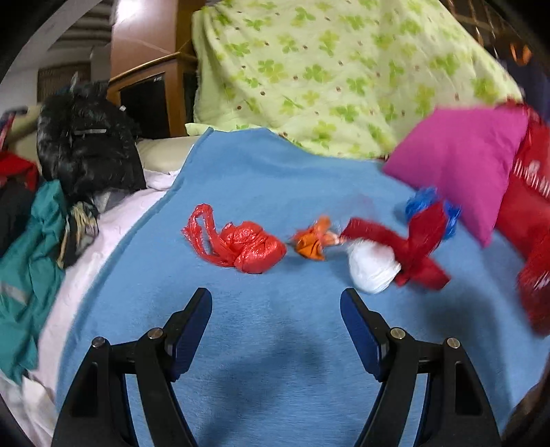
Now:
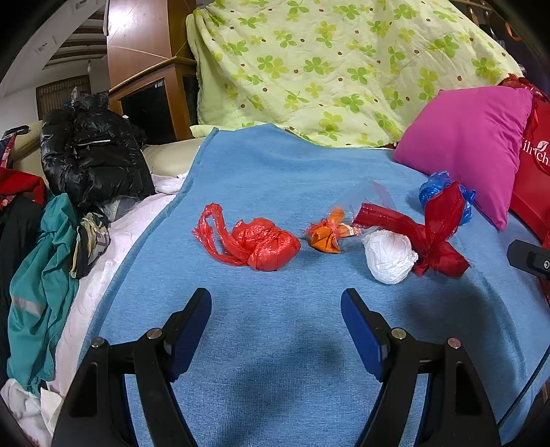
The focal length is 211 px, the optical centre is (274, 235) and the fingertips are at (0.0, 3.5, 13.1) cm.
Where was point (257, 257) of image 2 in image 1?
[244, 259]
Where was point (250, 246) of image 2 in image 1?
[237, 248]
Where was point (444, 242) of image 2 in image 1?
[426, 256]
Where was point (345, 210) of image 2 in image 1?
[331, 219]
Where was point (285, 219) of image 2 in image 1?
[272, 224]
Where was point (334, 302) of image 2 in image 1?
[316, 306]
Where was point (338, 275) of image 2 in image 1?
[321, 282]
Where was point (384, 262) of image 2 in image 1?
[366, 271]
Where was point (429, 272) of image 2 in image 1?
[410, 283]
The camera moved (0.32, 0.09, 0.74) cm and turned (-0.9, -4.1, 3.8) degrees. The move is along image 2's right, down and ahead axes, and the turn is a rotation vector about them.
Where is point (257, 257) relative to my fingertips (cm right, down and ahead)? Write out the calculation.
Same point in image 1: (244, 259)
Lens distortion: small
Corrected for the turn = (244, 259) rotated by (0.9, 4.1, -3.8) degrees = (261, 257)
Parallax in x = 261 − 257 = 4 px, too small to triangulate
Depth by eye ≈ 23.1 cm
Right of the camera = (x − centre x) × depth ÷ focal length = (257 − 274) × 23.1 ÷ 211 = -1.9 cm
Down from the camera = (y − centre y) × depth ÷ focal length = (257 − 235) × 23.1 ÷ 211 = 2.4 cm
From the fingertips = (right, down, depth) − fingertips = (-1.9, 2.4, 23.1) − (0.0, 3.5, 13.1) = (-1.9, -1.1, 10.0) cm
Between the fingers? no
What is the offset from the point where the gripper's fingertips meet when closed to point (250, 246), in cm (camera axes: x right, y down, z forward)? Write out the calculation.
Same point in image 1: (237, 248)
Lens distortion: small
Corrected for the turn = (237, 248) rotated by (0.9, 4.1, -3.8) degrees = (253, 246)
Parallax in x = 253 − 250 = 3 px, too small to triangulate
Depth by eye ≈ 23.6 cm
Right of the camera = (x − centre x) × depth ÷ focal length = (250 − 274) × 23.6 ÷ 211 = -2.7 cm
Down from the camera = (y − centre y) × depth ÷ focal length = (246 − 235) × 23.6 ÷ 211 = 1.2 cm
From the fingertips = (right, down, depth) − fingertips = (-2.7, 1.2, 23.6) − (0.0, 3.5, 13.1) = (-2.7, -2.3, 10.5) cm
Between the fingers? no
